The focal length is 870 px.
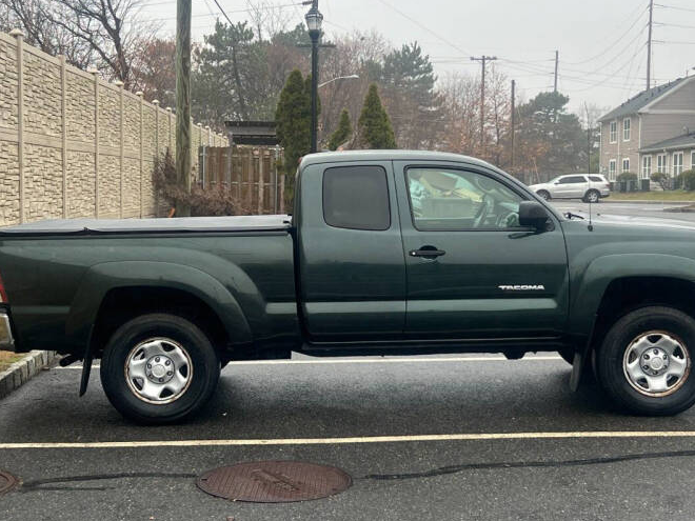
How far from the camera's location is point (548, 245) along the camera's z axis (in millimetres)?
6317

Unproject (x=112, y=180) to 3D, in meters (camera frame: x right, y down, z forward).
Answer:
(-4.94, -1.68, 18.39)

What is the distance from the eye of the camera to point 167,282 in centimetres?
614

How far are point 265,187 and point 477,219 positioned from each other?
20.7 metres

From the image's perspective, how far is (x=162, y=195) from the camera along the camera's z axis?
22372mm

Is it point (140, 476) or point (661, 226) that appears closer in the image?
point (140, 476)

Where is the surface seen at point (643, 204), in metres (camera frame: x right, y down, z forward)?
(14.78, -2.78, 43.07)

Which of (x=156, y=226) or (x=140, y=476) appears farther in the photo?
(x=156, y=226)

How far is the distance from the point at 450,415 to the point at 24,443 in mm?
3032

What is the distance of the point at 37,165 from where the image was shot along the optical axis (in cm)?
1340

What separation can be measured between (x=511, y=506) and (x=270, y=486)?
137cm

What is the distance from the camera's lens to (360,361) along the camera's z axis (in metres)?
8.70

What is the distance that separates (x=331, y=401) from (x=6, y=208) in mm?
7068

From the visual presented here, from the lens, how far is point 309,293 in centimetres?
625

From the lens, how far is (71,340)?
6274 millimetres

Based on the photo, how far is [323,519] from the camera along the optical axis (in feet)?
14.8

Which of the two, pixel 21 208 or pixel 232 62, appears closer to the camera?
pixel 21 208

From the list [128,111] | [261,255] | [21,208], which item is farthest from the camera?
[128,111]

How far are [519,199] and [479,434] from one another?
175cm

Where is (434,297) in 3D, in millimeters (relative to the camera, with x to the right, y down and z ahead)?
(627, 266, 6274)

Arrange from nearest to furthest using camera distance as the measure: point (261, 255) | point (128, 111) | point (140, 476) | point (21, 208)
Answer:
1. point (140, 476)
2. point (261, 255)
3. point (21, 208)
4. point (128, 111)

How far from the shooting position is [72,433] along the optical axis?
6.23m

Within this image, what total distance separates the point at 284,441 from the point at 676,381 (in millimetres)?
2927
